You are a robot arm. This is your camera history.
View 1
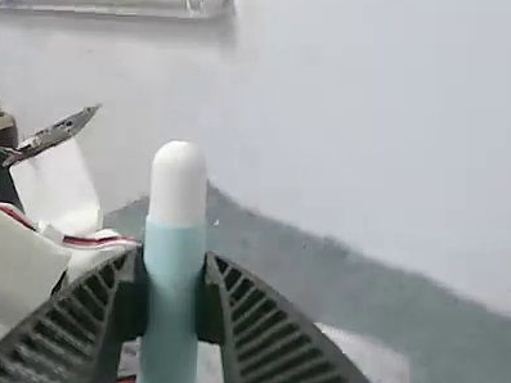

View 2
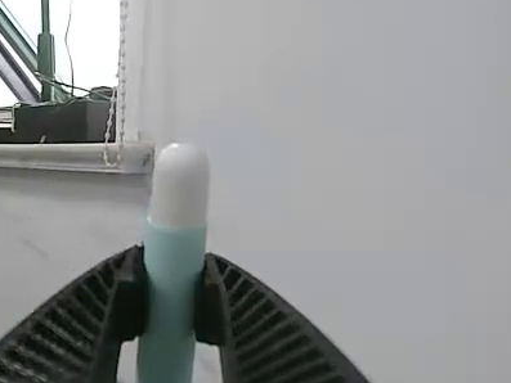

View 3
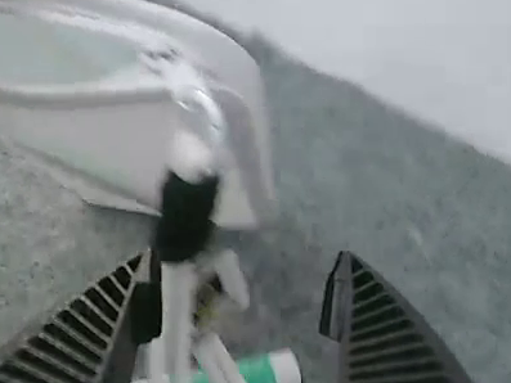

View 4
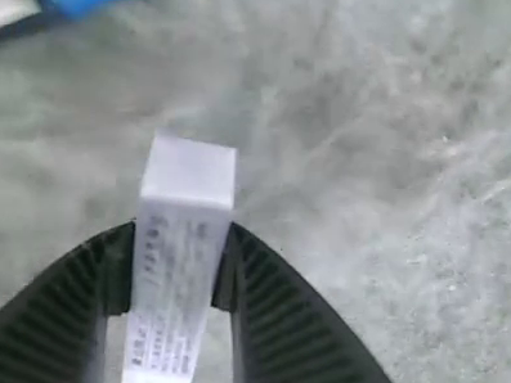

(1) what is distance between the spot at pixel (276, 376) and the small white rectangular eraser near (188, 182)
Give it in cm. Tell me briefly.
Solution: It comes to 4.1 cm.
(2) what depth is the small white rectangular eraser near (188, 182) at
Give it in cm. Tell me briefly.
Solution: Depth: 11.5 cm.
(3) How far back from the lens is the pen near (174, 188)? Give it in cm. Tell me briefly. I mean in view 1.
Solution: Somewhere near 12.2 cm.
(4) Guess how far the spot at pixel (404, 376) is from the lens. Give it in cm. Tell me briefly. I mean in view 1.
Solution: Estimated at 46.7 cm.
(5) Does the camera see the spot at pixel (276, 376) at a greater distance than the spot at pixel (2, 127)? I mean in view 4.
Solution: Nope.
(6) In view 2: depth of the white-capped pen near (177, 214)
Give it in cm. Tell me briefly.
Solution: 11.8 cm, roughly.
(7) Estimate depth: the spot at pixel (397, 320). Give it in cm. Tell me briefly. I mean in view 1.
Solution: It's about 52.2 cm away.
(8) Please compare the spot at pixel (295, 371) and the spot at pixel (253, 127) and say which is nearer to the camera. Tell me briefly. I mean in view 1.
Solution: The spot at pixel (295, 371) is closer to the camera.
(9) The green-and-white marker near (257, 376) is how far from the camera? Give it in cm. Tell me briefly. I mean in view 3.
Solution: Depth: 26.4 cm.
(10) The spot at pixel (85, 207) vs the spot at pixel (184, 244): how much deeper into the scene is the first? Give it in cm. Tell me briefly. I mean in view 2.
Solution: Roughly 51.6 cm farther from the camera.
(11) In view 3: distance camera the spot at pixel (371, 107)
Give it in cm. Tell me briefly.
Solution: Maybe 46.5 cm.
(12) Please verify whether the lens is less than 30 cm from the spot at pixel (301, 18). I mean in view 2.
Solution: Nope.
